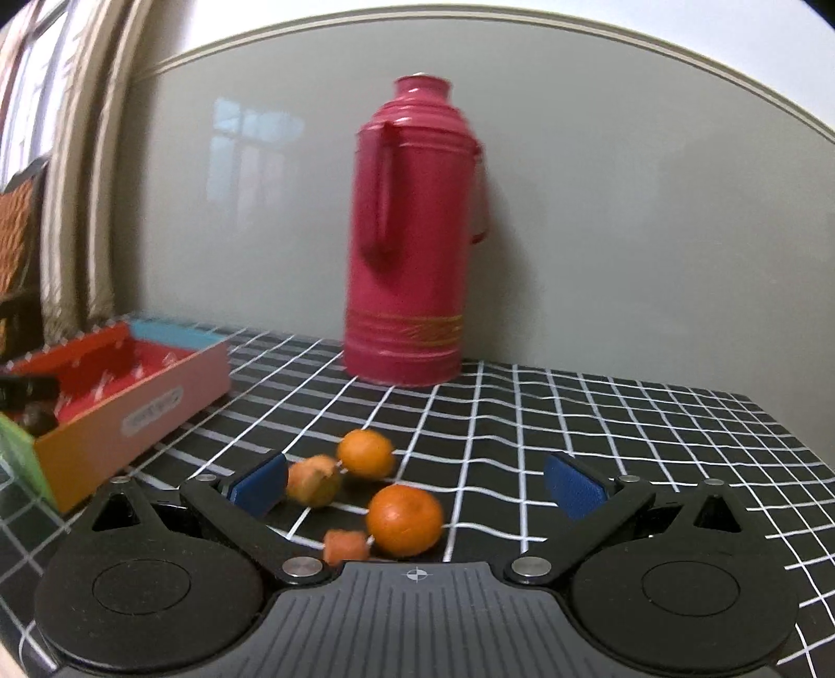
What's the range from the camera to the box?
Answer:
25.2 cm
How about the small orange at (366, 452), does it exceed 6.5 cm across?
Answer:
No
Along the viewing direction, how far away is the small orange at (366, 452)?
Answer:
25.5 cm
